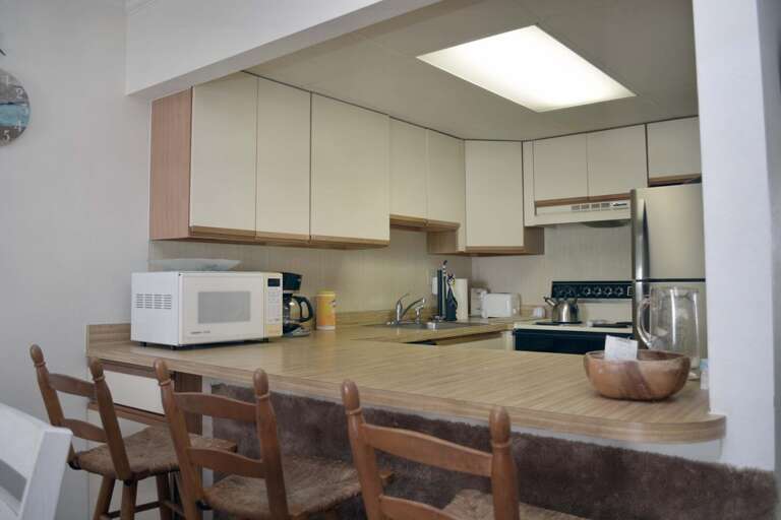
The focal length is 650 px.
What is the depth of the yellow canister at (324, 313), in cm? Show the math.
Edges: (326, 290), (326, 330)
Actual span ≈ 22.0 cm
Apparent span = 330 - 290 = 40 px
Distance = focal length * actual span / apparent span = 650 * 22.0 / 40 = 357.5 cm
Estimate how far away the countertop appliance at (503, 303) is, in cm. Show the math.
Edges: (481, 305), (520, 305)
Actual span ≈ 28.5 cm
Apparent span = 520 - 481 = 39 px
Distance = focal length * actual span / apparent span = 650 * 28.5 / 39 = 475.0 cm
